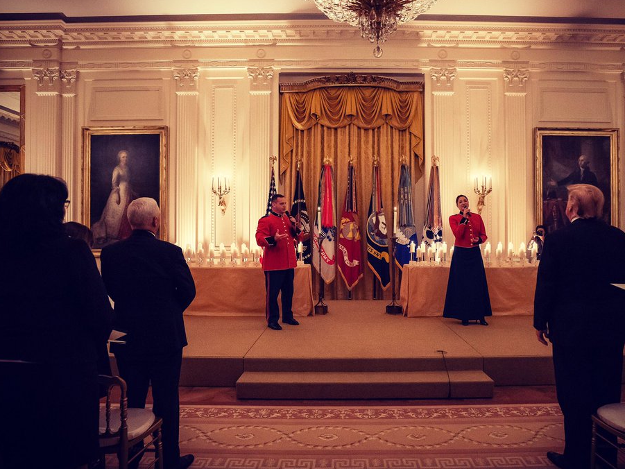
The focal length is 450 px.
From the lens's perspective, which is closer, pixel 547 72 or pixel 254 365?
pixel 254 365

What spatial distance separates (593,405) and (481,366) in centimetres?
181

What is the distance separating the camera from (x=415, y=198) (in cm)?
820

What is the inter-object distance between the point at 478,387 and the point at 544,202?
5020 millimetres

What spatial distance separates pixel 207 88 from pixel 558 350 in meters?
7.39

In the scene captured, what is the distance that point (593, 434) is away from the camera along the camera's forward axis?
2.51m

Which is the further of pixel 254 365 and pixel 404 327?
pixel 404 327

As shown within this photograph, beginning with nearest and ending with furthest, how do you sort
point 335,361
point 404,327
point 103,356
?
point 103,356
point 335,361
point 404,327

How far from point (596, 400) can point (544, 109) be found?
22.1ft

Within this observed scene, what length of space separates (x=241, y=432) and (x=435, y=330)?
2983 millimetres

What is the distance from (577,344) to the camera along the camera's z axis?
8.17ft

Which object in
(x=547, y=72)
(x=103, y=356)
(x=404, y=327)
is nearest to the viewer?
(x=103, y=356)

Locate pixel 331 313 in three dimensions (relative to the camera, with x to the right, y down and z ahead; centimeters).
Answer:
(30, 121, 694)

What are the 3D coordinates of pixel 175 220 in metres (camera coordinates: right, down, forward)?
(-2.45, -0.24, 8.26)

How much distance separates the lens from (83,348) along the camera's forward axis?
6.05ft

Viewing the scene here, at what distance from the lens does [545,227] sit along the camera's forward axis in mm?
7753

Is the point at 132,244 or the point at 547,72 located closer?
the point at 132,244

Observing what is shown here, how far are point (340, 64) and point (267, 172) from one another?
2.32 m

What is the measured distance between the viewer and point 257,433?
3.37m

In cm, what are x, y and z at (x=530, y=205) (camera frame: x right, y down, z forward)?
(393, -53, 784)

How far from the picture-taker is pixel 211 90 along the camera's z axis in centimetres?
827

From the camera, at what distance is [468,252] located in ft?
19.8

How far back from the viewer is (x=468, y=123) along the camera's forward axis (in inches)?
314
